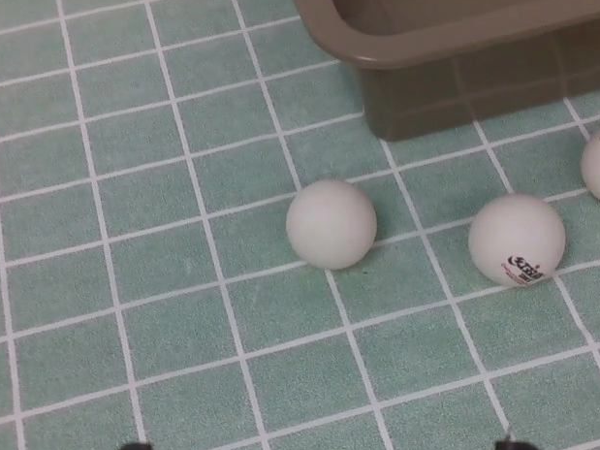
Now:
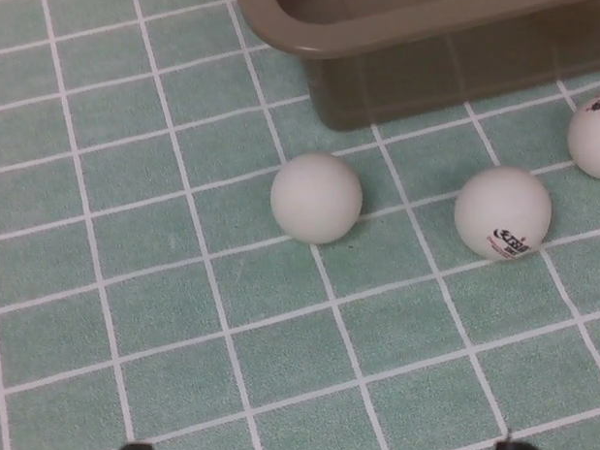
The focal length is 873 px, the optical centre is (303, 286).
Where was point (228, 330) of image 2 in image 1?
[243, 354]
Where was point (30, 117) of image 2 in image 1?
[50, 144]
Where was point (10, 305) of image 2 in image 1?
[28, 329]
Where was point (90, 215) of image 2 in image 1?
[108, 240]
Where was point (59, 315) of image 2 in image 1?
[76, 339]
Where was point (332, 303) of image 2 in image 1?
[347, 328]
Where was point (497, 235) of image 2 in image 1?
[512, 262]
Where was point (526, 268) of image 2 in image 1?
[541, 294]
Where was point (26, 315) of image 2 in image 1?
[44, 339]
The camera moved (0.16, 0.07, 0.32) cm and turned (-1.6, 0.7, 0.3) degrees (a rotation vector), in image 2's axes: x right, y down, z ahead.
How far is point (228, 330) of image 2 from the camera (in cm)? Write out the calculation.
Same point in image 1: (243, 354)
Lens distortion: small
With the camera's turn undone = (243, 354) rotated by (1.6, -0.7, -0.3) degrees = (233, 330)
Parallax in x = 233 - 228 = 5 px, too small to triangulate
Estimated depth ≈ 37.5 cm
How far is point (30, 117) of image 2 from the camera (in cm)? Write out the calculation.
Same point in image 1: (50, 144)
Lens distortion: small
With the camera's turn undone = (50, 144) rotated by (1.6, -0.7, -0.3) degrees = (36, 120)
Parallax in x = 36 - 30 = 6 px, too small to triangulate
Estimated depth ≈ 44.0 cm
